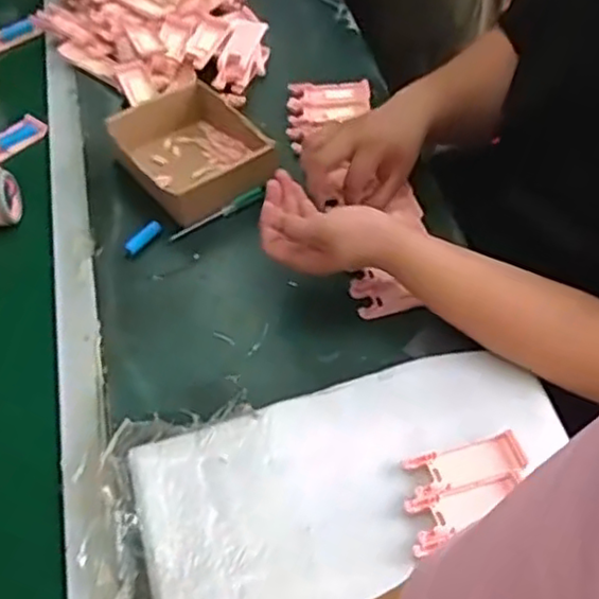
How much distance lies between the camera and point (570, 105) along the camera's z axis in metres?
0.783

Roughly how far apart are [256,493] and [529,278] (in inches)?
12.89

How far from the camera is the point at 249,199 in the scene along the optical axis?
827 mm

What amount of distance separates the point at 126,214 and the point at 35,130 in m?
0.194

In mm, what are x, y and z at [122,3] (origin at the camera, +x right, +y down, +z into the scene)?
(-243, -402, 1038)

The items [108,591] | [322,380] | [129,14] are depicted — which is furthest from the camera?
[129,14]

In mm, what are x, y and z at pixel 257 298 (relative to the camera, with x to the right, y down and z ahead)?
(-44, 1, 751)

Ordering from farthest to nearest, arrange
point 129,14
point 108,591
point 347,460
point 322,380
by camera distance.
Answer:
1. point 129,14
2. point 322,380
3. point 347,460
4. point 108,591

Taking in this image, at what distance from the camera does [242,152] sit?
88.8 cm

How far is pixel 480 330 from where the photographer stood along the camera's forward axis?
2.187 ft

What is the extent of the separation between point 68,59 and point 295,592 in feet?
2.631

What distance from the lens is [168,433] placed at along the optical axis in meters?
0.619

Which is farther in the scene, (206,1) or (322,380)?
(206,1)

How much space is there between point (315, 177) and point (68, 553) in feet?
1.443

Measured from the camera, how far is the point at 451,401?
24.83 inches

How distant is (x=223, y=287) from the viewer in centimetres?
75.4

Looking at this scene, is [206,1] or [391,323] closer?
[391,323]

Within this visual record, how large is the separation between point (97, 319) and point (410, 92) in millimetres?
442

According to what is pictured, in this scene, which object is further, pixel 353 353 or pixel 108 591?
pixel 353 353

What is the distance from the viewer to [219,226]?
0.820m

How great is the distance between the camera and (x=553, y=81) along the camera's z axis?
2.637 ft

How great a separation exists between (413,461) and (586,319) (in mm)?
212

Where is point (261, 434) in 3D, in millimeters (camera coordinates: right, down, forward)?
(-33, 118, 606)
